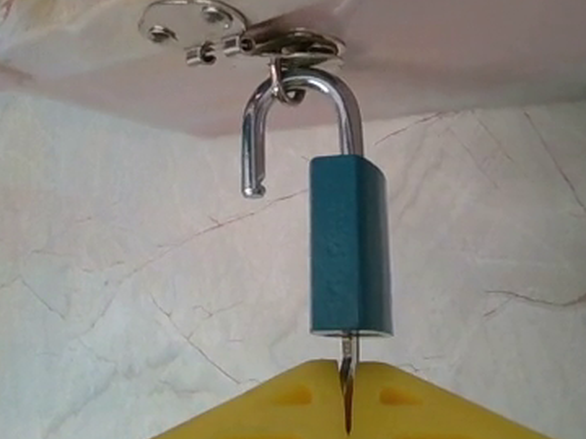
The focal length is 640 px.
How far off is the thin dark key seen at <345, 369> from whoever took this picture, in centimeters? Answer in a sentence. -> The distance between the lens and the thin dark key seen at <345, 369> is 8.9 cm.
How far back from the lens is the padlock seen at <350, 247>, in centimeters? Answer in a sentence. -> The padlock seen at <350, 247> has a depth from the camera of 9.2 cm.
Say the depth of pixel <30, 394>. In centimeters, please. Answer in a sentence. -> Pixel <30, 394> lies at roughly 30.7 cm from the camera.
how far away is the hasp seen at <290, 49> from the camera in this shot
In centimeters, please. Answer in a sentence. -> The distance from the camera to the hasp seen at <290, 49> is 11.1 cm.
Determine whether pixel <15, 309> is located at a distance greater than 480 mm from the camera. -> no
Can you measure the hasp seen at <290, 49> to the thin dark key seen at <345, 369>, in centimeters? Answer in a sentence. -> The thin dark key seen at <345, 369> lies at a distance from the hasp seen at <290, 49> of about 5.6 cm.
